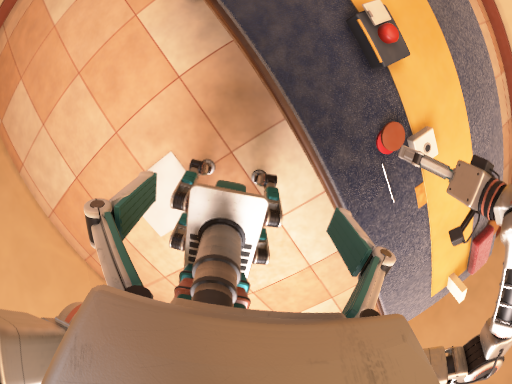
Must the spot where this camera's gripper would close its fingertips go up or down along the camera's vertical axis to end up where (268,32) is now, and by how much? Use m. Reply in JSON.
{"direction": "up", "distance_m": 0.366}

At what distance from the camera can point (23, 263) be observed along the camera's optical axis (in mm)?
1009

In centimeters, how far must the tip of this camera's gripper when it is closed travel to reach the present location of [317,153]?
43.5

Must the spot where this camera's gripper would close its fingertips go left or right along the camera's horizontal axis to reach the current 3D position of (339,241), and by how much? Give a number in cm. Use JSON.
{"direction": "right", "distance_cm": 7.1}

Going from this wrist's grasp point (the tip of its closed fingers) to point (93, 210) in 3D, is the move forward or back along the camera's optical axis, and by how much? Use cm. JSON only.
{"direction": "back", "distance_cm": 7.8}

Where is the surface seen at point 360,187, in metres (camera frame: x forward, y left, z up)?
(0.573, -0.290, 0.013)

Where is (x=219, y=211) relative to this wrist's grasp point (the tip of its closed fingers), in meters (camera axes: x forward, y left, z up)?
(0.666, 0.132, -0.065)

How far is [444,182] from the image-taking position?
0.571 meters

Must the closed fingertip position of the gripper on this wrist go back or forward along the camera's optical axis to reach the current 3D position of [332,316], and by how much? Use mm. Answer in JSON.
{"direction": "back", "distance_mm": 113}

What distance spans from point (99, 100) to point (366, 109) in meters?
1.492

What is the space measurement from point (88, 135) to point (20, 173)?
3.592 ft

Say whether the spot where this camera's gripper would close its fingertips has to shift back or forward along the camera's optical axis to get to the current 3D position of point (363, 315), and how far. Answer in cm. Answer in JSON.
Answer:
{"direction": "back", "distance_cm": 11.3}

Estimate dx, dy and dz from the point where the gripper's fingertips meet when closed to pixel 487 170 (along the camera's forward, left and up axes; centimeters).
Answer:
(4.1, -37.2, 4.3)

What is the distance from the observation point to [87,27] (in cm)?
88.6

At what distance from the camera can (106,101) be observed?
3.682 ft

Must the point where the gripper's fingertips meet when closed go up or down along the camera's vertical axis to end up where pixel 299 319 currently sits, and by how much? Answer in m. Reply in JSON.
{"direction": "down", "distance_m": 0.025}

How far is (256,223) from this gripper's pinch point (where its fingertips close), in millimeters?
703

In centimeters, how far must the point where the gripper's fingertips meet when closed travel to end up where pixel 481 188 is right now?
33.8

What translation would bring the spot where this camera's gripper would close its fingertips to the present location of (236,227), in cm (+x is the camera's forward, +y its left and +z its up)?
(68.5, 6.9, -12.9)

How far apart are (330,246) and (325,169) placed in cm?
122.1
